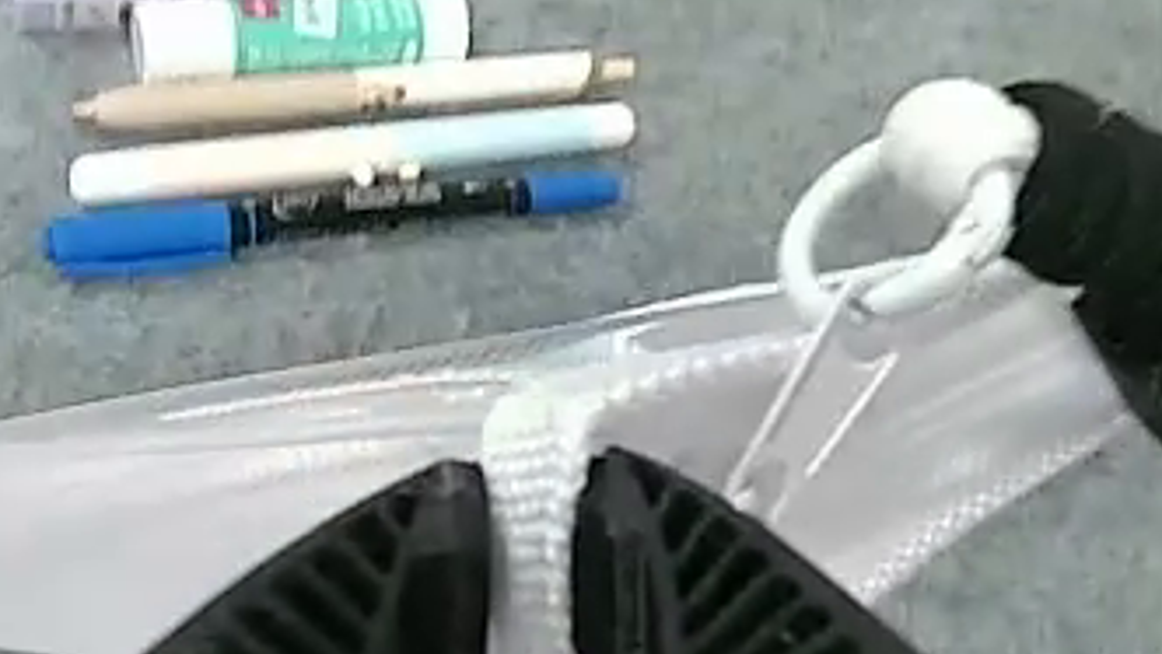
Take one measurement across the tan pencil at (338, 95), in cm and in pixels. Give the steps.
True size ≈ 15.4 cm
Endpoints: (75, 117), (636, 72)
Size in the image = √((636 − 75)² + (117 − 72)²) = 563 px
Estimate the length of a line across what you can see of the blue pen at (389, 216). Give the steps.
True size ≈ 14.7 cm
Endpoints: (46, 249), (621, 195)
Size in the image = √((621 − 46)² + (249 − 195)²) = 578 px
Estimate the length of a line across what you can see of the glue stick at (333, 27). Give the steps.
True size ≈ 8.8 cm
Endpoints: (135, 42), (466, 18)
Size in the image = √((466 − 135)² + (42 − 18)²) = 332 px
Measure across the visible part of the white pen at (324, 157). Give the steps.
True size ≈ 15.0 cm
Endpoints: (70, 181), (635, 128)
Size in the image = √((635 − 70)² + (181 − 128)²) = 567 px
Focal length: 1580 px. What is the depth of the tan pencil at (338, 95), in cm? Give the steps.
Depth = focal length × true size / size in the image = 1580 × 15.4 / 563 = 43.2 cm
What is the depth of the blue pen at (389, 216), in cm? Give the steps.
Depth = focal length × true size / size in the image = 1580 × 14.7 / 578 = 40.2 cm
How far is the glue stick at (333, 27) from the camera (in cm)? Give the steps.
Depth = focal length × true size / size in the image = 1580 × 8.8 / 332 = 41.9 cm
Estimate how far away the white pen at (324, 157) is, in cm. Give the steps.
Depth = focal length × true size / size in the image = 1580 × 15.0 / 567 = 41.8 cm
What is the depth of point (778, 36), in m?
0.483
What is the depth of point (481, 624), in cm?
12.2
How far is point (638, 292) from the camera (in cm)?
42.1
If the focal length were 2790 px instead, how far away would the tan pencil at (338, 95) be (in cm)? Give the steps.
Depth = focal length × true size / size in the image = 2790 × 15.4 / 563 = 76.3 cm
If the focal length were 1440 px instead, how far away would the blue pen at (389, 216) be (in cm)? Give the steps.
Depth = focal length × true size / size in the image = 1440 × 14.7 / 578 = 36.6 cm
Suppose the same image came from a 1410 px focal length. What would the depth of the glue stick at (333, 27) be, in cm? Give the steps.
Depth = focal length × true size / size in the image = 1410 × 8.8 / 332 = 37.4 cm
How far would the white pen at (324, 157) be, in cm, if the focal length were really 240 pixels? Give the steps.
Depth = focal length × true size / size in the image = 240 × 15.0 / 567 = 6.3 cm
